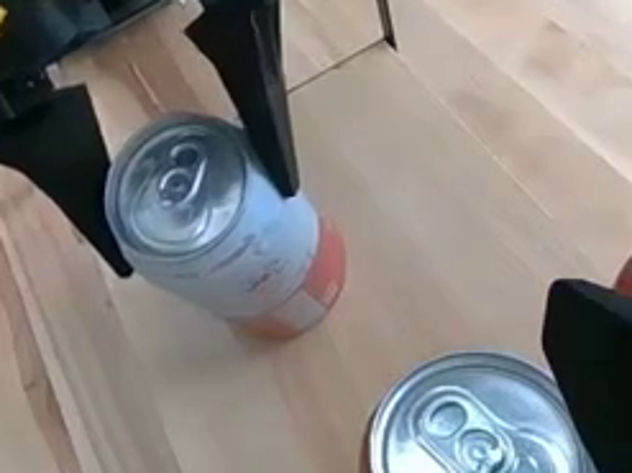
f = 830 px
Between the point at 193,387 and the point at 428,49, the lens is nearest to the point at 193,387.
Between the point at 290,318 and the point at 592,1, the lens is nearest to the point at 290,318.
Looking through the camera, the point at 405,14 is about 539 millimetres away.
